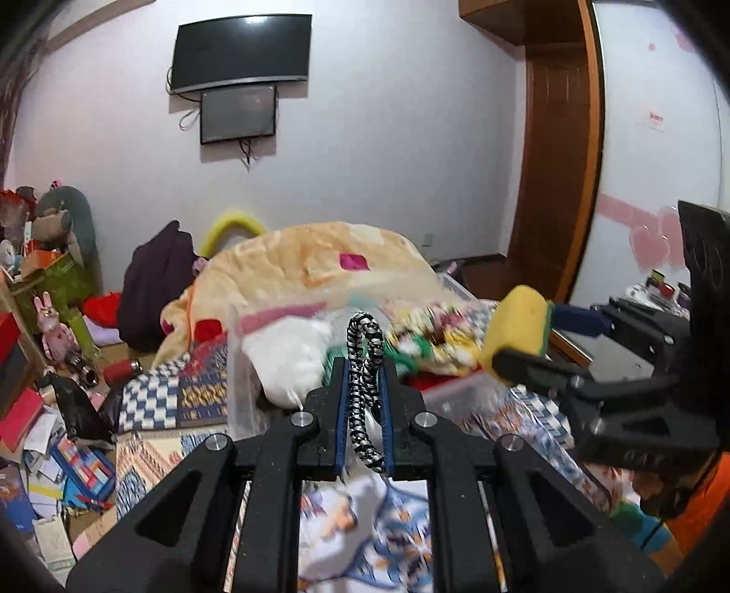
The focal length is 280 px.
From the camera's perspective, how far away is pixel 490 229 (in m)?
2.180

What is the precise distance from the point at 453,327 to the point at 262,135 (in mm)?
1383

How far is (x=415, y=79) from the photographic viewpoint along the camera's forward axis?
134.9 centimetres

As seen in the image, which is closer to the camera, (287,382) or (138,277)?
(287,382)

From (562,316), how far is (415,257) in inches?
29.84

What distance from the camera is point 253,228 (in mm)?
1428

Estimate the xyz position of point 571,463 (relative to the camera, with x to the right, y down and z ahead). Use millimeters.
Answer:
(203, 166, 181)

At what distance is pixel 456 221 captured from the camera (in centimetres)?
198.6

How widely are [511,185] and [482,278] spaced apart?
0.862 meters

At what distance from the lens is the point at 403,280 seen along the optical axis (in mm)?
763

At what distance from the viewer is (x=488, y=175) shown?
190.5 centimetres

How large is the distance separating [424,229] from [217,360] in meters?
1.766

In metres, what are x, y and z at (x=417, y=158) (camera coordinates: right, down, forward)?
(0.332, -0.872, 1.625)

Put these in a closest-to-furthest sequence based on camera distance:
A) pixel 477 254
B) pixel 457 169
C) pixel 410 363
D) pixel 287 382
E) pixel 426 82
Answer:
pixel 287 382, pixel 410 363, pixel 426 82, pixel 457 169, pixel 477 254

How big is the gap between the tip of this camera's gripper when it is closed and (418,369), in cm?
10.7

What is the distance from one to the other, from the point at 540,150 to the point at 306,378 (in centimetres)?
234.3

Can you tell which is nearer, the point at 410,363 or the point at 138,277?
the point at 410,363

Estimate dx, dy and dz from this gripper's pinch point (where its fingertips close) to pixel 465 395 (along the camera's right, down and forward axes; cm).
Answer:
(8.0, 4.6, 7.4)

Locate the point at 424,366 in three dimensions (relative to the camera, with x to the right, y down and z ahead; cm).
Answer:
(4.8, 6.0, 22.4)

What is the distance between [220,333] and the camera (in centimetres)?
56.0

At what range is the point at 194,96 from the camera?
96.1 cm

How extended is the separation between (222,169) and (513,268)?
2.324 m

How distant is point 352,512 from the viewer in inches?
6.53

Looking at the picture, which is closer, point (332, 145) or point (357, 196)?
point (332, 145)

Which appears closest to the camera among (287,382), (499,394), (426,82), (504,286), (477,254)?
(287,382)

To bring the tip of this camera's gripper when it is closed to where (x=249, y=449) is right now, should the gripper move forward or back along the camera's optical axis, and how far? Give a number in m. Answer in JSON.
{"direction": "back", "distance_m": 0.063}

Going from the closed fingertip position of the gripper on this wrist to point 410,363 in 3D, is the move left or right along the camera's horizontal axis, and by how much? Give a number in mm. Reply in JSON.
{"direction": "right", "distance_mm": 36}
